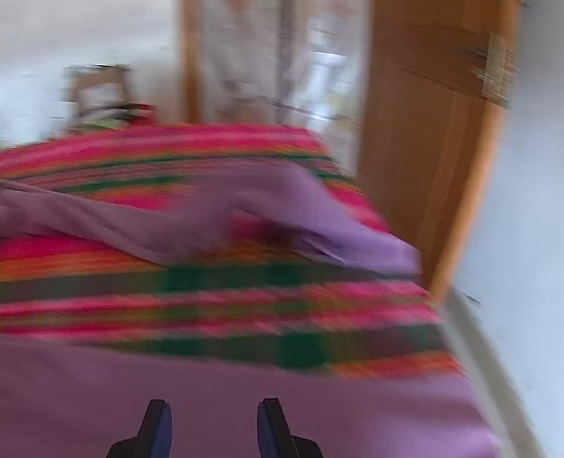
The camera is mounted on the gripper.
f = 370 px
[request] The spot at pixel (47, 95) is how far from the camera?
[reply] 1237 mm.
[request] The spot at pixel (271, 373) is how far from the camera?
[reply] 204 mm.
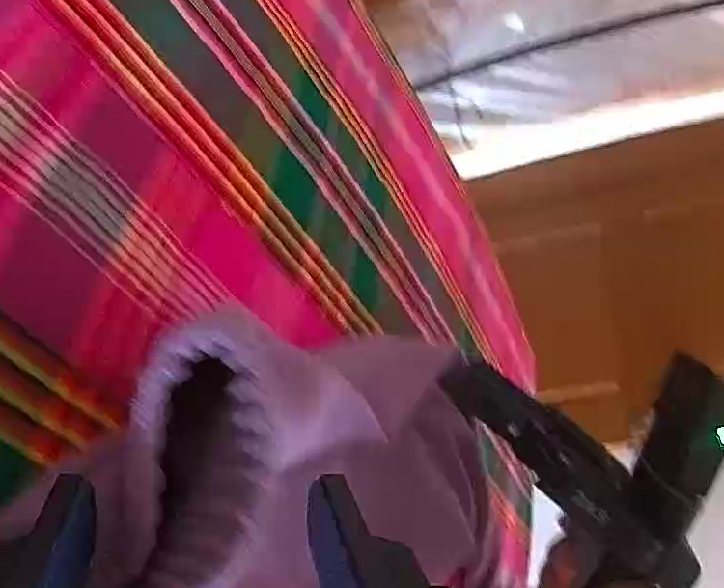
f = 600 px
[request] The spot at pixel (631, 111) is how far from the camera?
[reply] 1747 mm.
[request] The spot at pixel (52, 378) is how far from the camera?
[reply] 148 mm.
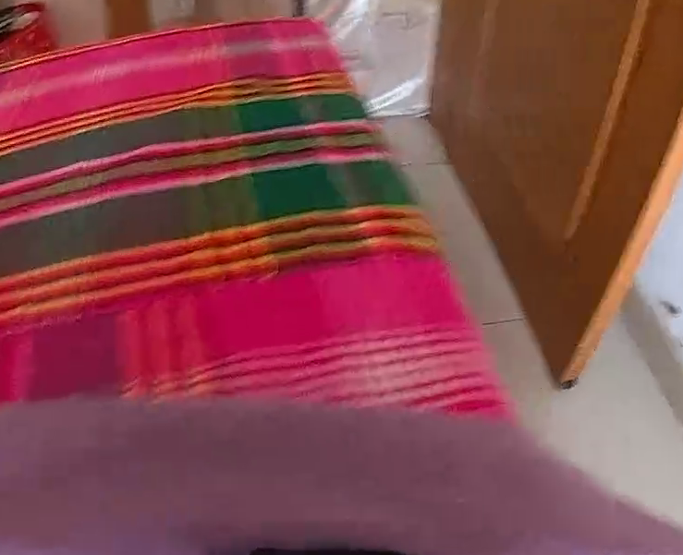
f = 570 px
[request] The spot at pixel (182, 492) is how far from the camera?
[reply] 115 mm.
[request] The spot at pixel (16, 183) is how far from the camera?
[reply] 245 mm.
